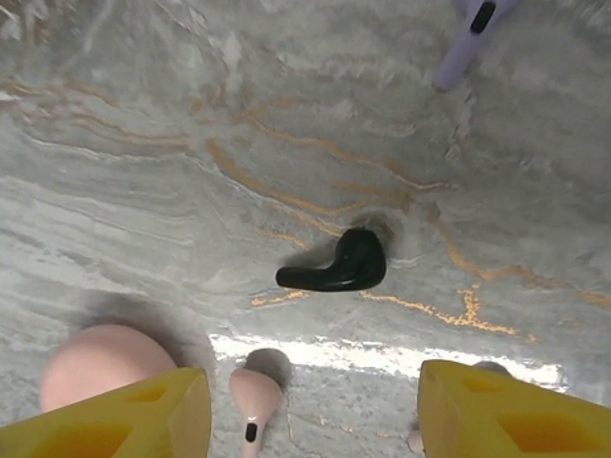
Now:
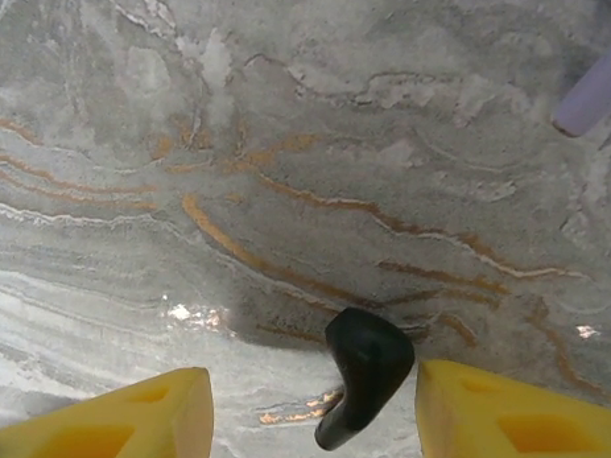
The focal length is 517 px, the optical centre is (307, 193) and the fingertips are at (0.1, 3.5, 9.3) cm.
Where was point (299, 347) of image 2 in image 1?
[279, 245]
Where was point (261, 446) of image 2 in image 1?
[252, 324]
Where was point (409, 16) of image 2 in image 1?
[349, 22]
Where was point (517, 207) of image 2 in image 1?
[417, 141]
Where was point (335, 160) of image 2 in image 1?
[305, 113]
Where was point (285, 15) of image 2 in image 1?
[275, 22]
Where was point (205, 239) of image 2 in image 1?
[219, 169]
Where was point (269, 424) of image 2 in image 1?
[258, 306]
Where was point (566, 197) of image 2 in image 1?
[447, 134]
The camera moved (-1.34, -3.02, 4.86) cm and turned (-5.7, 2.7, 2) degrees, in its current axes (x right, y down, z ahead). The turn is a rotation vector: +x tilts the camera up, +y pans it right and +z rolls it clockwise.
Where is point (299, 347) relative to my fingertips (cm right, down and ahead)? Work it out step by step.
Same point in image 1: (279, 245)
Lens distortion: small
With the camera's turn undone = (279, 245) rotated by (5.7, -2.7, -2) degrees = (256, 195)
Shift in y = 195 − 347 = -152 px
Pixels from centre = 195 − 193 = 2 px
Depth = (focal length × move down − pixels from centre × move ahead) / shift = (517 × (-3.02) − 2 × 4.86) / (-152) = (-1561.34 − 9.72) / (-152) = -1571.06 / (-152) = 10.3 cm
Right of the camera = (x − centre x) × depth / focal length = (299 − 307) × 10.3 / 517 = -0.2 cm
Down from the camera = (y − centre y) × depth / focal length = (347 − 193) × 10.3 / 517 = 3.1 cm
From the fingertips = (right, down, depth) − fingertips = (-0.2, 3.1, 10.3) − (0.1, 3.5, 9.3) = (-0.3, -0.4, 1.0) cm
Between the fingers? maybe
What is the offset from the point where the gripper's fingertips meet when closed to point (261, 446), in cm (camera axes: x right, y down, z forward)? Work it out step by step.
Same point in image 1: (252, 324)
Lens distortion: small
With the camera's turn undone = (252, 324) rotated by (5.7, -2.7, -2) degrees = (232, 273)
Shift in y = 273 − 446 = -173 px
Pixels from centre = 273 − 193 = 80 px
Depth = (focal length × move down − pixels from centre × move ahead) / shift = (517 × (-3.02) − 80 × 4.86) / (-173) = (-1561.34 − 388.8) / (-173) = -1950.14 / (-173) = 11.3 cm
Right of the camera = (x − centre x) × depth / focal length = (261 − 307) × 11.3 / 517 = -1.0 cm
Down from the camera = (y − centre y) × depth / focal length = (446 − 193) × 11.3 / 517 = 5.5 cm
From the fingertips = (right, down, depth) − fingertips = (-1.0, 5.5, 11.3) − (0.1, 3.5, 9.3) = (-1.1, 2.0, 2.0) cm
Between the fingers? no
